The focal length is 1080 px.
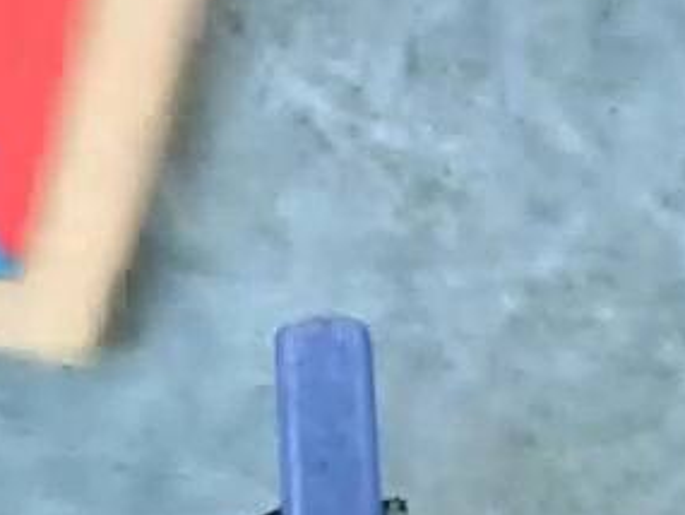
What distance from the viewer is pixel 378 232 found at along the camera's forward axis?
13.4cm

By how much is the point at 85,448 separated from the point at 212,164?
1.83 inches

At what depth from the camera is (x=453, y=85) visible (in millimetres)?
125

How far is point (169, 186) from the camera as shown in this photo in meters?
0.130

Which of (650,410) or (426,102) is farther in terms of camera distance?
(650,410)

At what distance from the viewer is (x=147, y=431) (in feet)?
0.485

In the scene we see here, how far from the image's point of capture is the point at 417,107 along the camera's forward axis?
12.7 centimetres

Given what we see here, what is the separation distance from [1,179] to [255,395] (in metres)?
0.044

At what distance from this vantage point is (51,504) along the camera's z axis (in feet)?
0.505

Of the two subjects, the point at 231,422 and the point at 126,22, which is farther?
the point at 231,422

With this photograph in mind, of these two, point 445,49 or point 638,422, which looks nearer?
point 445,49

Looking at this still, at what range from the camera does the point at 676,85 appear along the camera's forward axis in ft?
0.415

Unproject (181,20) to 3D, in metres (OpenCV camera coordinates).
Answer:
(-0.016, -0.024, 0.115)

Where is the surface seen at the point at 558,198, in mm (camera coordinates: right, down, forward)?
(26, -7, 133)

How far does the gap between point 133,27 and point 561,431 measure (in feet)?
0.257

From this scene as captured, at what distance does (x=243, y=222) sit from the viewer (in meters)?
0.133

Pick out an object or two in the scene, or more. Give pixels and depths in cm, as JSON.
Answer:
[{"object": "square wooden tray", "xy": [118, 169], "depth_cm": 12.1}]

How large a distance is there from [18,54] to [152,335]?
0.134 feet
